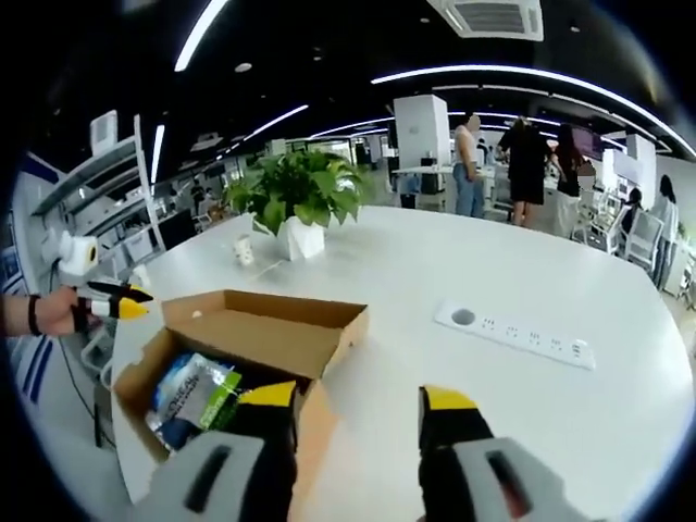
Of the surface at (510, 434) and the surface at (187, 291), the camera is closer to the surface at (510, 434).
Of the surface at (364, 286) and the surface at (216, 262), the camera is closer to the surface at (364, 286).
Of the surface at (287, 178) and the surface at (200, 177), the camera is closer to the surface at (287, 178).
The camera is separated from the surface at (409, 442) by 19 cm.
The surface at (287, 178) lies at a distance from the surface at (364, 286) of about 30 cm.
